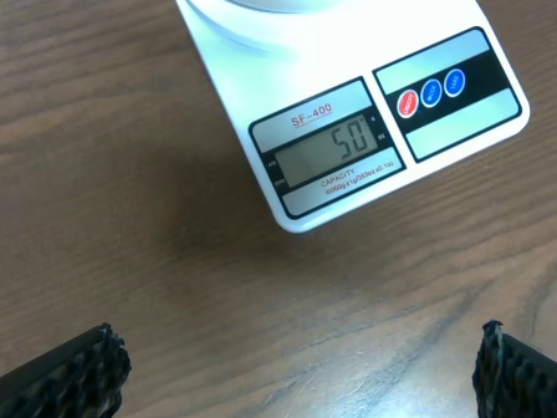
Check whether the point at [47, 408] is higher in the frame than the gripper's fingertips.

No.

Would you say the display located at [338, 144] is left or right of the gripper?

Right.

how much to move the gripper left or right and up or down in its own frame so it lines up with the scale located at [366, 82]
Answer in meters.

0.033 m right and 0.040 m up.

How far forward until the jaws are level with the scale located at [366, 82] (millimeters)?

154 mm.

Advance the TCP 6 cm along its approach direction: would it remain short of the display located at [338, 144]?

Yes.

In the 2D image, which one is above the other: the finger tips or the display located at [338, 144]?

The display located at [338, 144].

